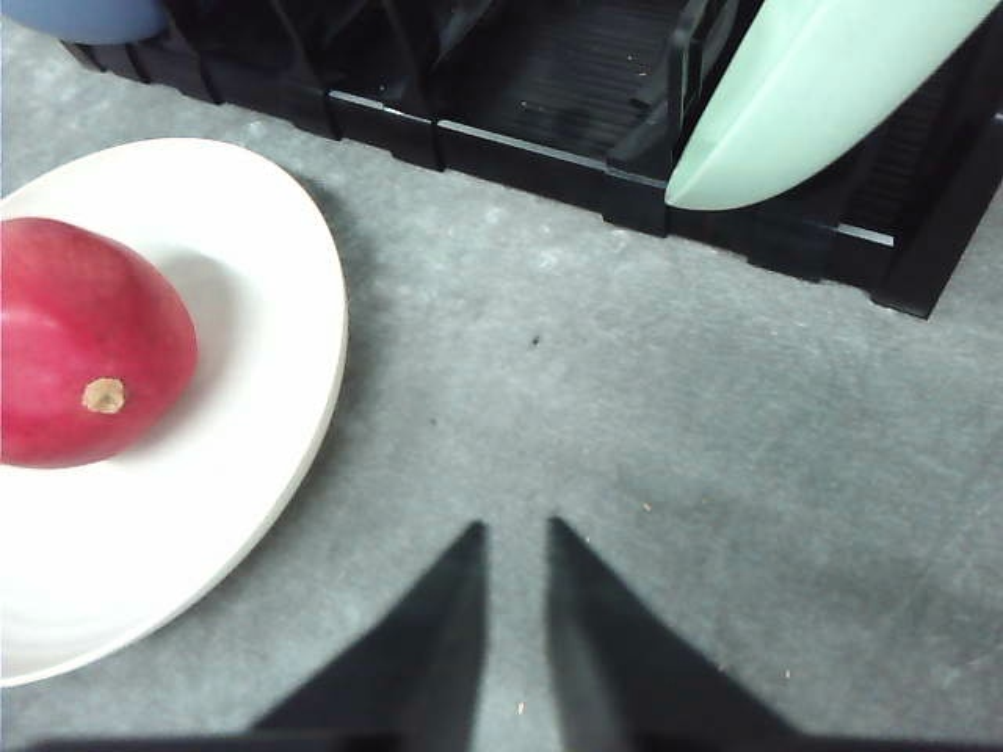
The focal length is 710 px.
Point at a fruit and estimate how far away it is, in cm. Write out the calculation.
Position in the image: (85, 345)
Endpoints: (98, 235), (98, 459)
Apparent span = 459 - 235 = 224 px
Actual span ≈ 6.9 cm
Depth = focal length × actual span / apparent span = 710 × 6.9 / 224 = 21.9 cm
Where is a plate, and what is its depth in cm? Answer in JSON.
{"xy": [281, 314], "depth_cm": 26.2}
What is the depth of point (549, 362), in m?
0.230
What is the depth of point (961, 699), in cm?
16.8
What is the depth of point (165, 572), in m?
0.224
